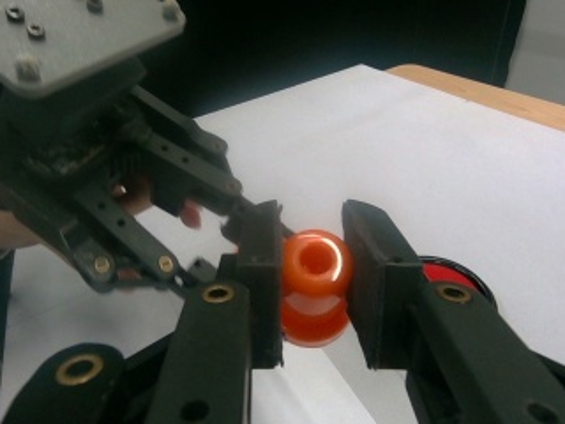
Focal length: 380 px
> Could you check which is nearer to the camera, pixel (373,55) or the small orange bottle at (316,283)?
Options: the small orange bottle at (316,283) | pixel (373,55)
the small orange bottle at (316,283)
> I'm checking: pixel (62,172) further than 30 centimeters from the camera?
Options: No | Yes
No
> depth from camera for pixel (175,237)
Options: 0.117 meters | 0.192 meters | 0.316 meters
0.316 meters
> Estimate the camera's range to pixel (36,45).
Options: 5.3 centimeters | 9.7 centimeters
9.7 centimeters
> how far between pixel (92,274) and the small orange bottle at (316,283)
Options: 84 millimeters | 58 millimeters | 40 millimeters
84 millimeters
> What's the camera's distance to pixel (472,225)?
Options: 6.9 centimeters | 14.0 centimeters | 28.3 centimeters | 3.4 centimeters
28.3 centimeters
